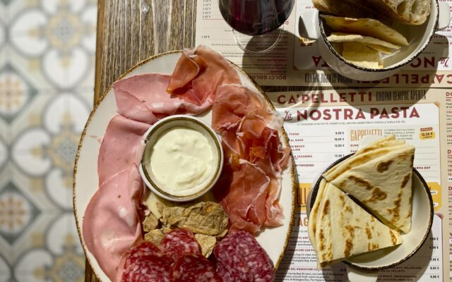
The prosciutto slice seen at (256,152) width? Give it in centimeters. Approximately 6.8cm.
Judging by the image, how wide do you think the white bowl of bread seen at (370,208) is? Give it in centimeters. Approximately 12.1cm.
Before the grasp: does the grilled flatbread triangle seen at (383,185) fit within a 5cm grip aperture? No.
